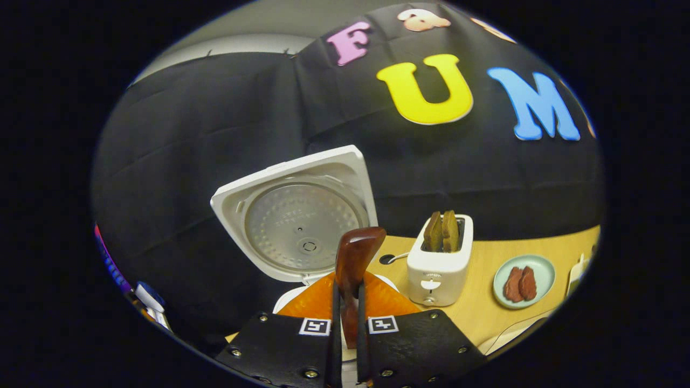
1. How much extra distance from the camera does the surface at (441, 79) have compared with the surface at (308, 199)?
approximately 15.8 cm
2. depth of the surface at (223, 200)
approximately 18.0 cm
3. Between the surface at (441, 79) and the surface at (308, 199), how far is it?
approximately 59.9 cm
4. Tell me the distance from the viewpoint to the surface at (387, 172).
approximately 65.7 cm
